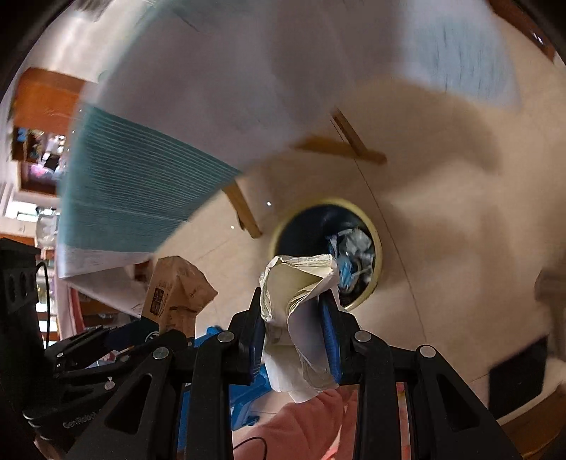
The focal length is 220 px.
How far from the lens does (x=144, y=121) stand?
0.109 meters

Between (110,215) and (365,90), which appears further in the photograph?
(365,90)

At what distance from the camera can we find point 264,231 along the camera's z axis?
2.618ft

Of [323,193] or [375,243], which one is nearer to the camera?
[375,243]

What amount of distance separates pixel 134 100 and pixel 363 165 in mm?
651

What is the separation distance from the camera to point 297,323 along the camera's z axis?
0.087m

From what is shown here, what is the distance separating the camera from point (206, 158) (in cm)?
17.3

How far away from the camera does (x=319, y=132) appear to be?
708 millimetres

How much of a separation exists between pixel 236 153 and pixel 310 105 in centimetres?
7.8

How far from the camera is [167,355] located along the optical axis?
0.057m

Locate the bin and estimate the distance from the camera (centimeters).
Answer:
(377, 258), 37.6 centimeters

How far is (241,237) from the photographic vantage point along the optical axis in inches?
33.61

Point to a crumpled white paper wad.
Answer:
(301, 301)

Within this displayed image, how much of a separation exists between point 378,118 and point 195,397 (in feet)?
2.619

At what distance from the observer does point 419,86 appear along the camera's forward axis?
0.526 meters

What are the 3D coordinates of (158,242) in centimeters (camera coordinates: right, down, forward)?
(-20.1, -0.1, 28.2)

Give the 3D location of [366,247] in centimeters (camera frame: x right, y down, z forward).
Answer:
(20.1, 1.0, 57.1)

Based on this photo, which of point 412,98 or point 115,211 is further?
point 412,98
